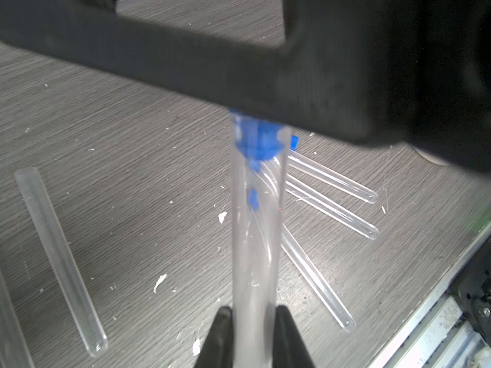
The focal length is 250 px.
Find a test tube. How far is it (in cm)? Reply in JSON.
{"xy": [28, 177], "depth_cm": 20.9}
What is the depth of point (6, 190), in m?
0.20
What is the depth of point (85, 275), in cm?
20.4
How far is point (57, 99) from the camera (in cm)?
22.8
